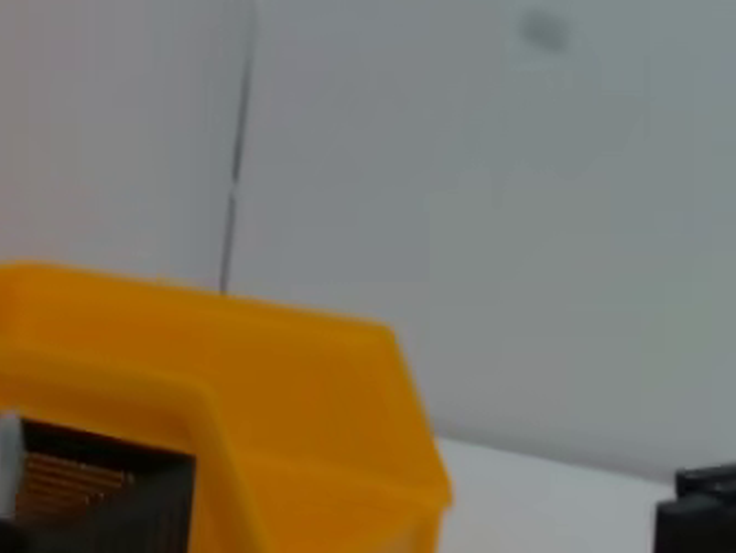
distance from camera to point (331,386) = 52.3 centimetres
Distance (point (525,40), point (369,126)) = 11.3 centimetres
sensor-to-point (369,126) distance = 83.6 centimetres
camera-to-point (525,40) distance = 79.7 centimetres
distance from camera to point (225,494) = 40.0 centimetres
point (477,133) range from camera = 81.3 centimetres
